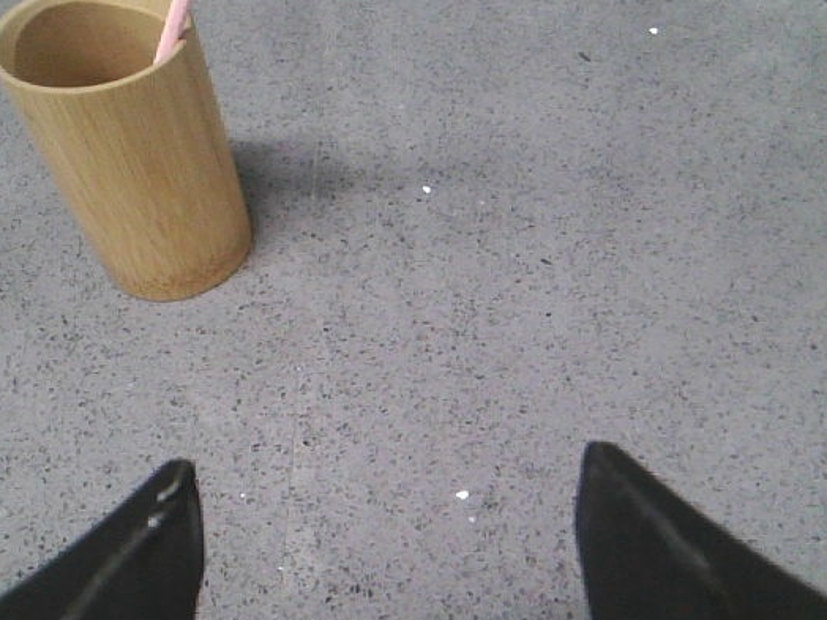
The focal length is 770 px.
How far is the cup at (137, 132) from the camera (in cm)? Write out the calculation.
Actual size: about 7.6 cm
Endpoints: (54, 178), (214, 91)
Size in pixels = sqrt((214 - 54)^2 + (178 - 91)^2) = 182 px
Depth = focal length * actual size / size in pixels = 770 * 7.6 / 182 = 32.2 cm
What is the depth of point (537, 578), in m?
0.299
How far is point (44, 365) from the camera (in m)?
0.370
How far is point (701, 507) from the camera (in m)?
0.313
